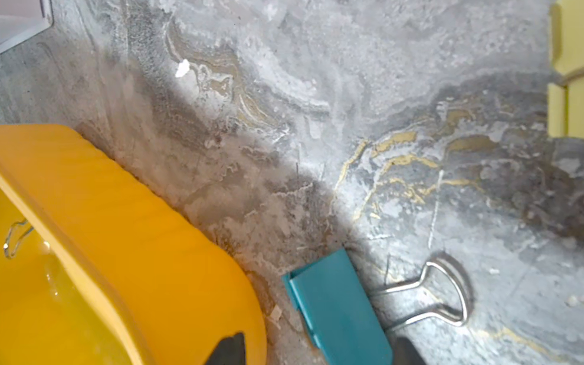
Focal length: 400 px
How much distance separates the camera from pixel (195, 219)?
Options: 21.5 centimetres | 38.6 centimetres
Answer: 21.5 centimetres
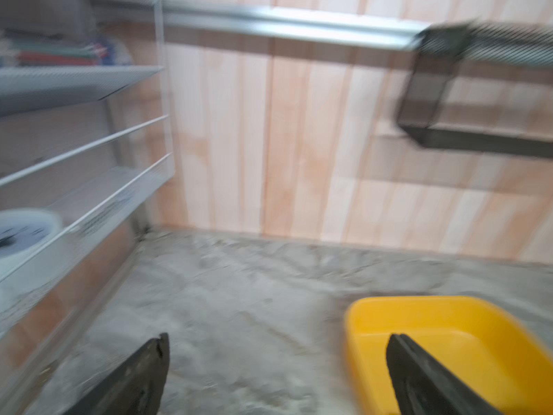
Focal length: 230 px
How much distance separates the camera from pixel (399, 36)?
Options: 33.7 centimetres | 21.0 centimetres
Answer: 33.7 centimetres
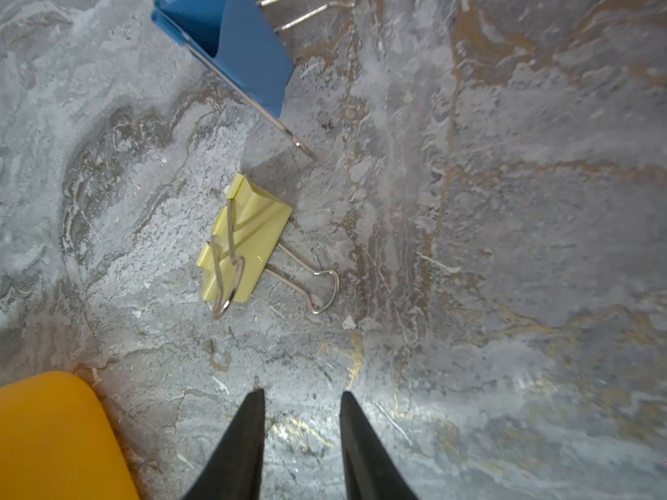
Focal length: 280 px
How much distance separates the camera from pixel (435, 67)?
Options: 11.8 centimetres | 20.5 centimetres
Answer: 11.8 centimetres
